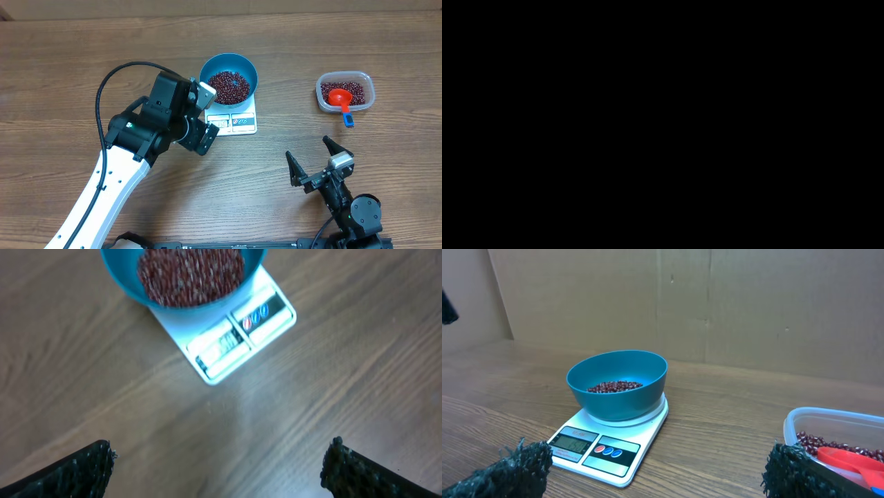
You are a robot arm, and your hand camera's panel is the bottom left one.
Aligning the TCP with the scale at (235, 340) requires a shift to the right.
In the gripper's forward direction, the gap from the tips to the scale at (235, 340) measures 0.214 m.
